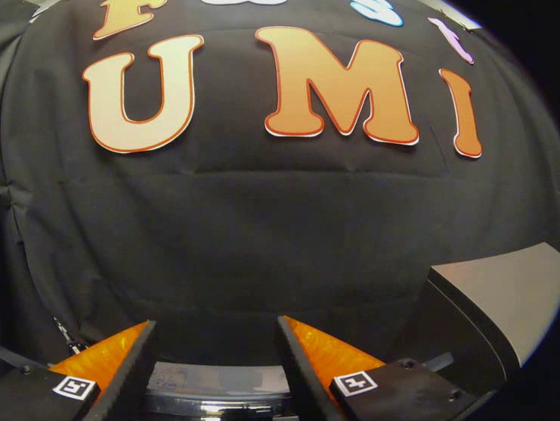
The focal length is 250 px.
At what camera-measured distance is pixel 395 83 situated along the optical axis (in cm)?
45.9

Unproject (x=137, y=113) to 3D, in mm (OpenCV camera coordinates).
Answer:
(-292, -252, 438)

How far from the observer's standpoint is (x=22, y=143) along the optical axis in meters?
0.36

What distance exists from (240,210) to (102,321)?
618mm

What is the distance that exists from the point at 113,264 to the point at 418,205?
0.80 meters

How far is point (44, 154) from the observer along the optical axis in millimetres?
419

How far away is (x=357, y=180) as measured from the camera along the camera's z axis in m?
0.51

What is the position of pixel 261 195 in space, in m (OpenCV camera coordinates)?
(-0.037, -0.034, 0.499)

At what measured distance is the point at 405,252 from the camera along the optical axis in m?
0.57

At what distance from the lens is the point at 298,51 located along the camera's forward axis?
0.43 m

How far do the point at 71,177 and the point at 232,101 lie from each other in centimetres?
46.6

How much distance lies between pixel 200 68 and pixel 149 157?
253 mm

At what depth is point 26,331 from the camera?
1.117 feet

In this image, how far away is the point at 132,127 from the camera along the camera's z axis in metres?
0.44

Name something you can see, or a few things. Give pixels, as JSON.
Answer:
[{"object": "washing machine", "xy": [211, 409]}]
